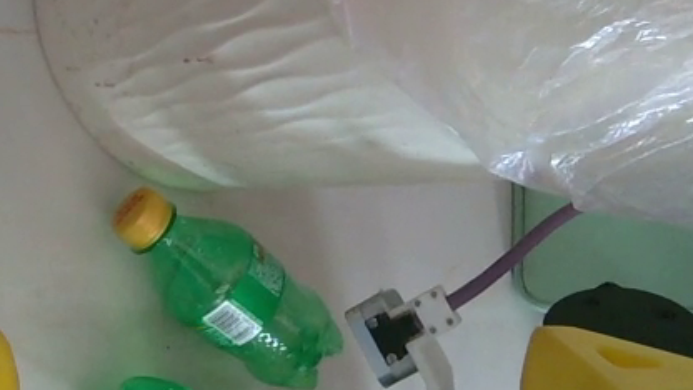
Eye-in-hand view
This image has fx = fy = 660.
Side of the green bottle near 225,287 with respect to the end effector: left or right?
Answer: left
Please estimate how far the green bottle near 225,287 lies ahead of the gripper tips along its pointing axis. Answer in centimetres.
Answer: 20
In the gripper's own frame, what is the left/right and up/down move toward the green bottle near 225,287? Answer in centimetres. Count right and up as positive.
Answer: [-2, -16]
